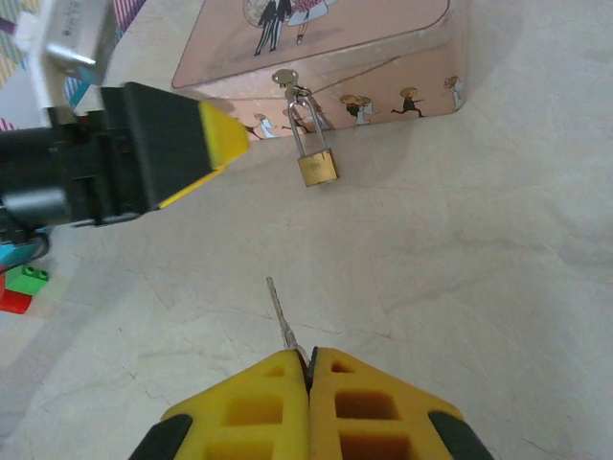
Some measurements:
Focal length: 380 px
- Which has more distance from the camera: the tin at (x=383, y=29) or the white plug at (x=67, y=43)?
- the tin
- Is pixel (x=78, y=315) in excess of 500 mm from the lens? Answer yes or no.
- no
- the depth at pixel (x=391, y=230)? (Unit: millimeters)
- 282 mm
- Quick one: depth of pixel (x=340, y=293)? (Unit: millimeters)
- 281 mm
